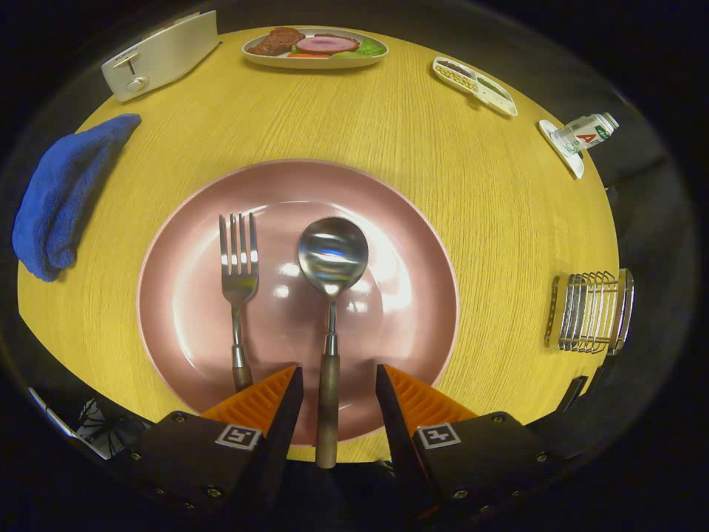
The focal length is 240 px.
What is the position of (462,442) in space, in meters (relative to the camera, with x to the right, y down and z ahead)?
(0.039, 0.068, 0.055)

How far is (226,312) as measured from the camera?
0.144 meters

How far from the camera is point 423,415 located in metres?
0.084

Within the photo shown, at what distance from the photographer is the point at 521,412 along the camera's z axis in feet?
0.567

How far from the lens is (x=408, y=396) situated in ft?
0.336

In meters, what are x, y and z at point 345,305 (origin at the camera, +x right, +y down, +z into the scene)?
(-0.006, 0.030, 0.158)

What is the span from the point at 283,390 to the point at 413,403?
6.7 cm

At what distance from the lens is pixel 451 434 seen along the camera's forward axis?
0.060 m

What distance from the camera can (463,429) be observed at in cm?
6.3

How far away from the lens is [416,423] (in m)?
0.078

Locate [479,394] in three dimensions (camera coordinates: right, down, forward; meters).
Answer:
(0.117, 0.132, 0.170)

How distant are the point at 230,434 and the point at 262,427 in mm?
18

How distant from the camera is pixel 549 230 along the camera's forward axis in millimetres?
206

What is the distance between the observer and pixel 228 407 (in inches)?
3.21
